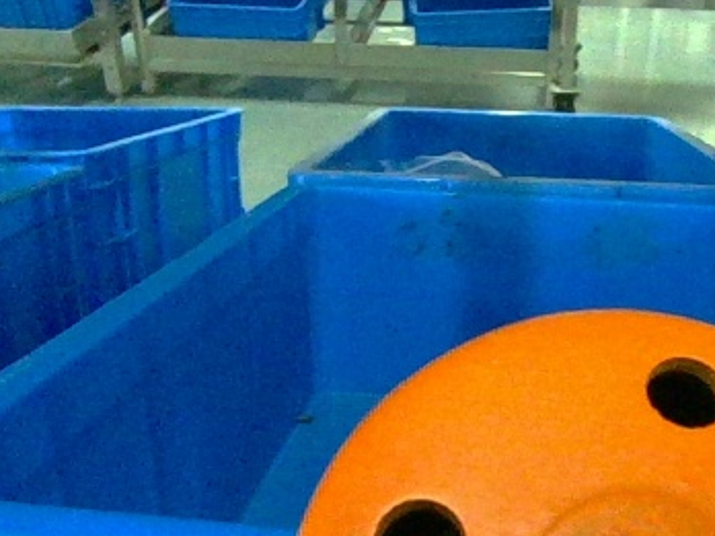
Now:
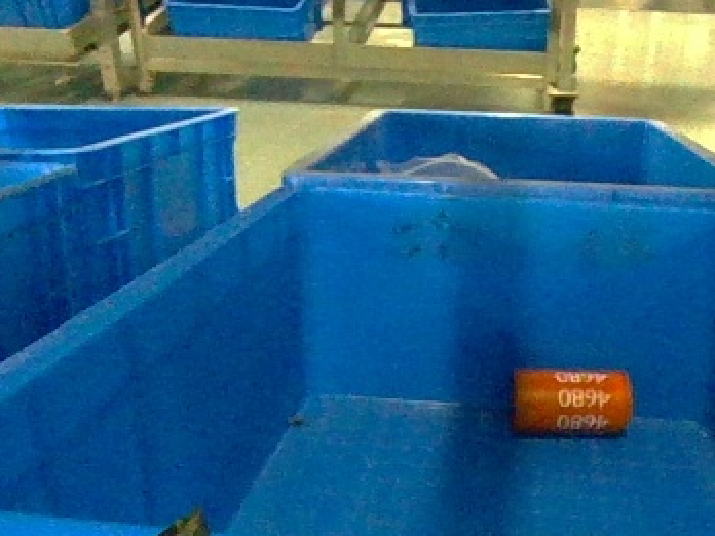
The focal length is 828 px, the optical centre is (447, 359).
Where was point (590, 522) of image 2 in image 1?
hidden
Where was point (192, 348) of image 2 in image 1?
[202, 345]
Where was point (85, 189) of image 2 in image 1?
[92, 190]
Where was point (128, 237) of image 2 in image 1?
[135, 237]
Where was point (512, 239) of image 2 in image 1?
[517, 236]
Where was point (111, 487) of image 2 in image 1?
[126, 483]
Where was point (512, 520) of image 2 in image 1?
hidden
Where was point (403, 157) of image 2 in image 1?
[407, 155]
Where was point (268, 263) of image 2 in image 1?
[275, 262]
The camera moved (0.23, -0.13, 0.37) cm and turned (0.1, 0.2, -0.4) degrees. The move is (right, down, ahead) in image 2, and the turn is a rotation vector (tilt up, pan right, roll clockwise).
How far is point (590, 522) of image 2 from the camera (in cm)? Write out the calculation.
Match in image 1: hidden, so can't triangulate
Estimated depth ~ 48.0 cm
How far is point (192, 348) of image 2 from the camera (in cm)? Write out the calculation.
Match in image 1: (202, 345)
Lens distortion: small
Corrected for the turn = (202, 345) rotated by (-0.1, -0.2, 0.4) degrees = (199, 345)
Parallax in x = 199 - 192 = 7 px, too small to triangulate
Estimated depth ~ 38.2 cm
